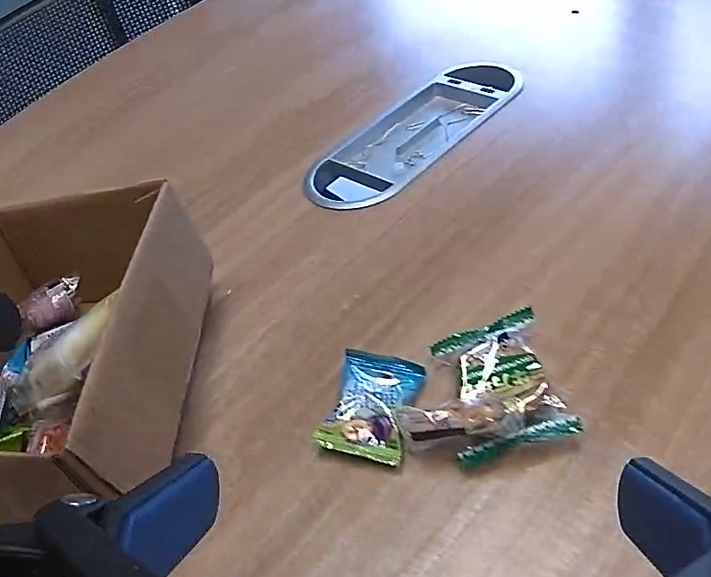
### What depth would a depth sensor at the camera report for the open cardboard box at (150, 322)?
35.1 cm

### camera to the blue-green packet at (369, 408) distance pls
35.0 cm

### Need depth of pixel (92, 465) from the camera.
27.7 cm

### Looking at this photo, what's the depth of pixel (48, 172)?
67.1 cm

### Work out how far the blue-green packet at (369, 408) is from the open cardboard box at (150, 322).
12.8 cm

### What depth does the camera see pixel (521, 430) at?
32.3 cm

### Which one is closer up, pixel (236, 520) or pixel (261, 160)?
pixel (236, 520)

### Does the camera see pixel (520, 524) from a shorter distance than pixel (703, 309)? True or false?
true

